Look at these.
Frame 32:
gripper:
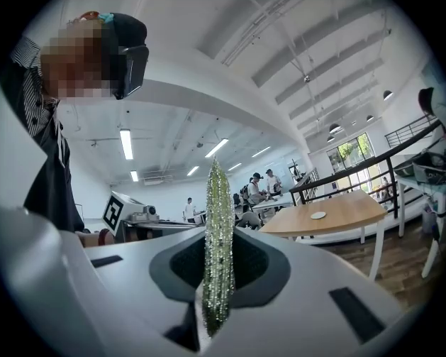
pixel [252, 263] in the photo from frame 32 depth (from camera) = 7.2 centimeters
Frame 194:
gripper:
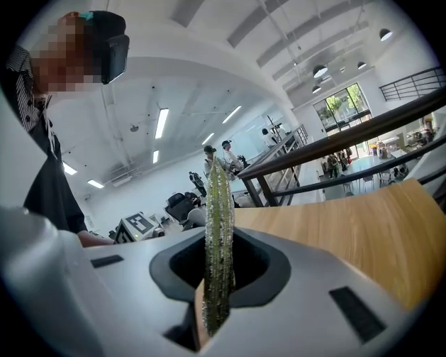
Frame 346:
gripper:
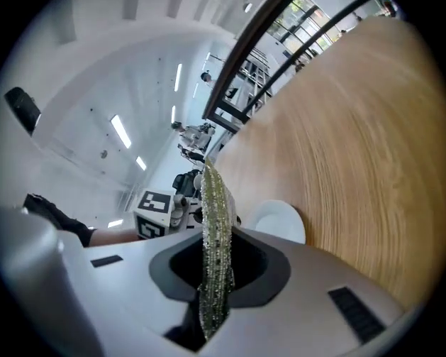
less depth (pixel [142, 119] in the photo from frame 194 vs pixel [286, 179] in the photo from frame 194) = Pixel [286, 179] in the photo from frame 194
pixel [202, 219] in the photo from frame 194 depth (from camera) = 133.2 centimeters
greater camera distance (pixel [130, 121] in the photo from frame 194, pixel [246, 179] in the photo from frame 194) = Pixel [130, 121] in the photo from frame 194
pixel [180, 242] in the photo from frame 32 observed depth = 7.2 centimeters
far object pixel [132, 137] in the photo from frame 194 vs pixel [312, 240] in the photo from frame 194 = Pixel [132, 137] in the photo from frame 194
